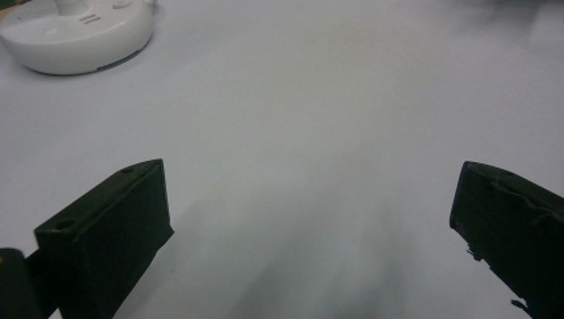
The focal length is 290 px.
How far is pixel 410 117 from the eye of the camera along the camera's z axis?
7.90 inches

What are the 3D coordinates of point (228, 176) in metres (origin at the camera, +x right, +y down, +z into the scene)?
(-0.032, 0.010, 0.170)

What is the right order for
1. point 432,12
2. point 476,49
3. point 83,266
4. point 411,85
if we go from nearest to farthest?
point 83,266 < point 411,85 < point 476,49 < point 432,12

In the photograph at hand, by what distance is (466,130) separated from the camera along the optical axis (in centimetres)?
19.2

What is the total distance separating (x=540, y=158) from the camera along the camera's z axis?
176 millimetres

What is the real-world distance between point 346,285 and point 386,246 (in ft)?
0.094

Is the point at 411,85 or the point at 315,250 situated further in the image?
the point at 411,85

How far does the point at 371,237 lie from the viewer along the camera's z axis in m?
0.145

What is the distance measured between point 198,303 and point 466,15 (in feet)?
1.177

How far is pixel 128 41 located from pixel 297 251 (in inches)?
8.83

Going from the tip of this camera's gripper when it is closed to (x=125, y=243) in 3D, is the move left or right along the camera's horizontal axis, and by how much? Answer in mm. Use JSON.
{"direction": "left", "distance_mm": 47}

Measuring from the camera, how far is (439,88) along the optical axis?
0.222 metres

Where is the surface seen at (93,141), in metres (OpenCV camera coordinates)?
(-0.125, -0.012, 0.190)

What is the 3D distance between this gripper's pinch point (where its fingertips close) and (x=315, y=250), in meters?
0.047

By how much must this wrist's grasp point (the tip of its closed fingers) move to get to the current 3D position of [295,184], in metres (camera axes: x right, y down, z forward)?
(-0.002, 0.007, 0.053)

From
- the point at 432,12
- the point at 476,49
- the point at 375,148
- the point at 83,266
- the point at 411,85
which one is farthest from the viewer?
the point at 432,12

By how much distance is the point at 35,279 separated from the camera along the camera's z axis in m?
0.057

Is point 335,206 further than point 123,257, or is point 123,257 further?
point 335,206

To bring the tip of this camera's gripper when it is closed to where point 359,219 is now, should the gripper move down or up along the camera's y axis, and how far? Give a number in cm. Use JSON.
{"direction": "down", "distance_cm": 2.4}

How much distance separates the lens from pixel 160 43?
269 millimetres

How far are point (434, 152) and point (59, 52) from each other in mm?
280

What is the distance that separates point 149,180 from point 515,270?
0.311 feet

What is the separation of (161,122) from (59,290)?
0.155m

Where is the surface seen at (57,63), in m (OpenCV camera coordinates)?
(-0.176, -0.076, 0.224)

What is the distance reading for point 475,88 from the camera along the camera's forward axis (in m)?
0.221

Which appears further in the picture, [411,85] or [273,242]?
[411,85]

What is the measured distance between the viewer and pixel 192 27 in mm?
289
